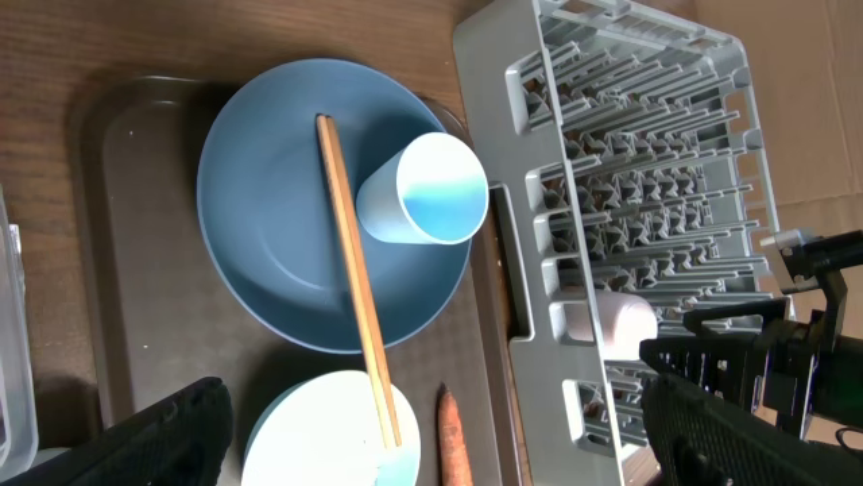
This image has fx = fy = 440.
<question>Could you estimate how far the plate at (x=264, y=209) is from the fingertips of the gripper (cm)?</question>
<answer>24.9 cm, roughly.</answer>
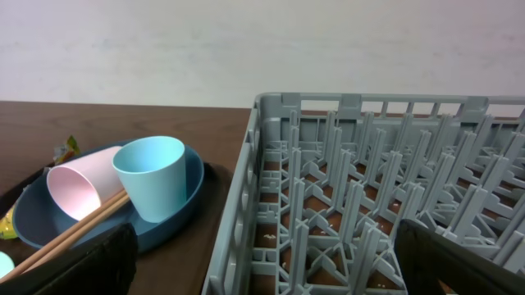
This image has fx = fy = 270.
<question>Could you estimate how far the light blue cup at (x=148, y=160) is from the fingertips of the gripper (cm)?</question>
<answer>25.5 cm, roughly.</answer>
